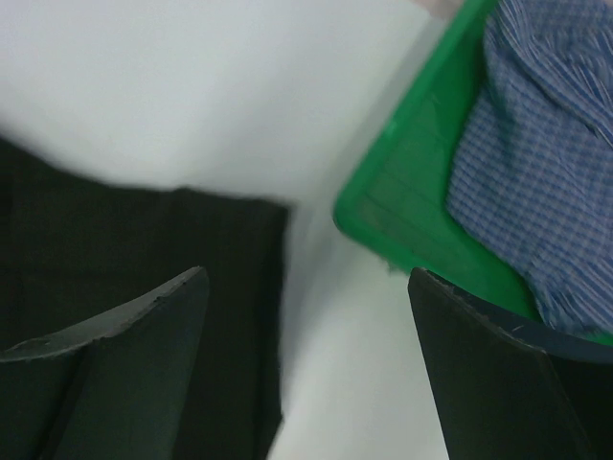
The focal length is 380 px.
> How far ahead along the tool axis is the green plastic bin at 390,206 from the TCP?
Estimated 118 mm.
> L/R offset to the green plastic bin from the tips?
63 mm right or so.
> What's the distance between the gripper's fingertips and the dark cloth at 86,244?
Looks like 186 mm.
